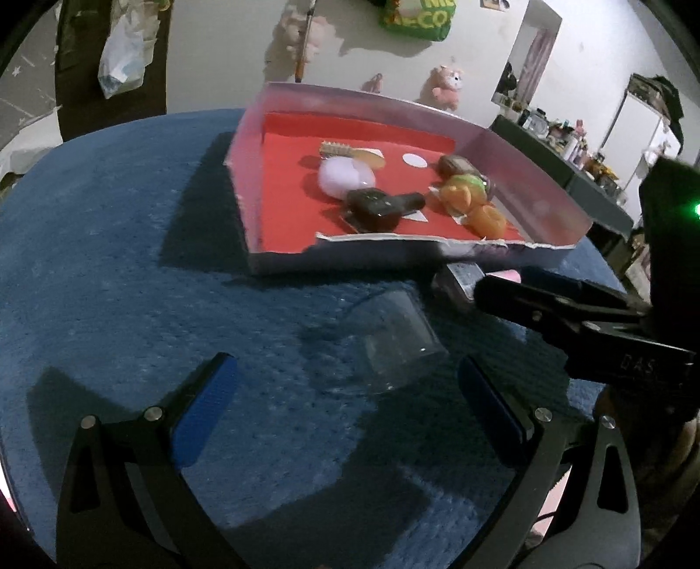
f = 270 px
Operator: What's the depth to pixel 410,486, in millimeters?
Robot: 90 mm
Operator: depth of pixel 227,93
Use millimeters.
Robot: 1001 mm
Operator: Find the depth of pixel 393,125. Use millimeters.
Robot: 296 mm
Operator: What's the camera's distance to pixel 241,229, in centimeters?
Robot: 12 cm
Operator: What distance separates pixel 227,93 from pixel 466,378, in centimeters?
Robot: 146 cm
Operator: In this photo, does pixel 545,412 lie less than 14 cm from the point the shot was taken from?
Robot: Yes
